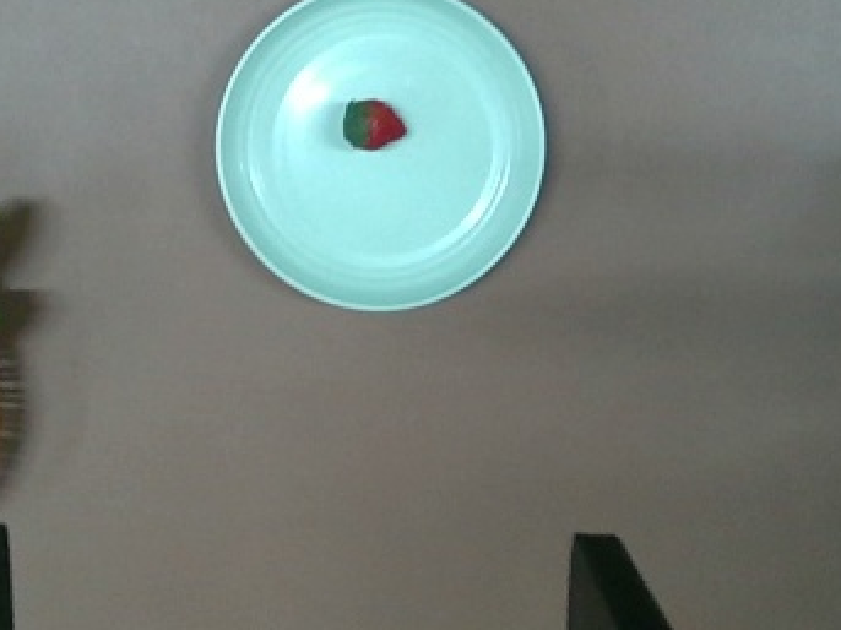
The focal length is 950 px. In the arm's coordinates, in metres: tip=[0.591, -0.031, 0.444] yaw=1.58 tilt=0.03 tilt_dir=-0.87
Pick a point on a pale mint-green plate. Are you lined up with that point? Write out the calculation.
Pale mint-green plate: at (388, 229)
Going straight down, the gripper lands at: (352, 252)
Gap right in the picture ≈ 0.023 m
Gap up in the picture ≈ 0.014 m
Picture right, in the arm's axes = (cos(yaw), sin(yaw)) = (cos(1.58), sin(1.58)) = (-0.009, 1.000)
Picture up, in the arm's axes = (-sin(yaw), cos(yaw)) = (-1.000, -0.009)
Move = gap right * picture right + gap up * picture up = 0.023 * (-0.009, 1.000) + 0.014 * (-1.000, -0.009) = (-0.014, 0.023) m
Goal = tip + move = (0.591, -0.031) + (-0.014, 0.023) = (0.577, -0.008) m
Length of the move = sqrt((-0.014)^2 + 0.023^2) = 0.027 m
Lined up (within 0.02 m)? 0.027 >= 0.02, so no
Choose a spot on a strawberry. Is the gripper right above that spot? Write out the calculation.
Strawberry: at (373, 126)
Going straight down, the gripper lands at: (352, 252)
Gap right in the picture ≈ 0.015 m
Gap up in the picture ≈ 0.078 m
Picture right, in the arm's axes = (cos(yaw), sin(yaw)) = (cos(1.58), sin(1.58)) = (-0.009, 1.000)
Picture up, in the arm's axes = (-sin(yaw), cos(yaw)) = (-1.000, -0.009)
Move = gap right * picture right + gap up * picture up = 0.015 * (-0.009, 1.000) + 0.078 * (-1.000, -0.009) = (-0.078, 0.014) m
Goal = tip + move = (0.591, -0.031) + (-0.078, 0.014) = (0.513, -0.017) m
Length of the move = sqrt((-0.078)^2 + 0.014^2) = 0.079 m
Lined up (within 0.02 m)? 0.079 >= 0.02, so no
